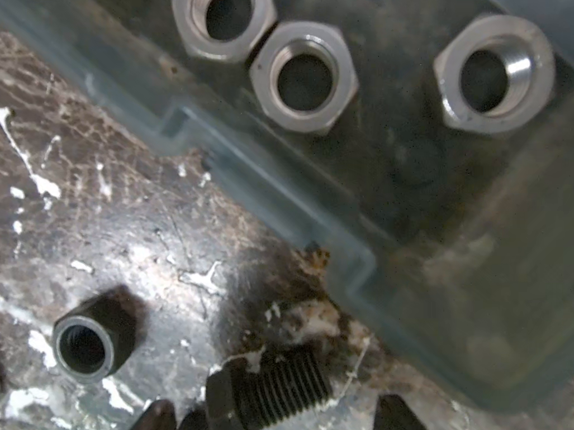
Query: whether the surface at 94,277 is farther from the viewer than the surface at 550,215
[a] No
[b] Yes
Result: b
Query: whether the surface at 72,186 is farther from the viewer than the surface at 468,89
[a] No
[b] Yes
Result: b
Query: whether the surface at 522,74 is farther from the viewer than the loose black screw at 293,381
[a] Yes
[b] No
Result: b
